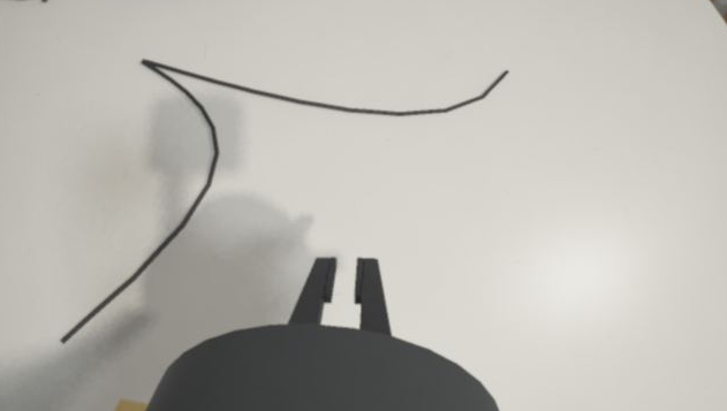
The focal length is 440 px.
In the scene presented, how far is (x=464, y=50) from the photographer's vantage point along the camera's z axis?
34.1 cm

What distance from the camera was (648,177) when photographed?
0.35 meters

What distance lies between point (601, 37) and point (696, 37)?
264 mm

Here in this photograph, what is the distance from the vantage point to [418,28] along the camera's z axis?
1.105 feet

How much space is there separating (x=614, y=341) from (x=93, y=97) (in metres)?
0.42

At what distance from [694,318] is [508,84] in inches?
11.10

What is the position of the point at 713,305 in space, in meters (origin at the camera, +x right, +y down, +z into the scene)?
(0.351, 0.100, 0.329)

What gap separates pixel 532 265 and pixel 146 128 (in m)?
0.28

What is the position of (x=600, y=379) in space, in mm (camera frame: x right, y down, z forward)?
(178, 131, 276)

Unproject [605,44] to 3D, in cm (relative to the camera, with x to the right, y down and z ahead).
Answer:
(26.2, -17.7, 40.1)

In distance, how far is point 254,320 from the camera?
23.8 centimetres

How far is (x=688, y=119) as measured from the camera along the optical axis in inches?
15.97

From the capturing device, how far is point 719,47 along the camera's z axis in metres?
0.51

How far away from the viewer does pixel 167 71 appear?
0.27m

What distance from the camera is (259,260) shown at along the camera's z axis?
0.25 metres

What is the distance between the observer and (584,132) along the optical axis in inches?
13.62
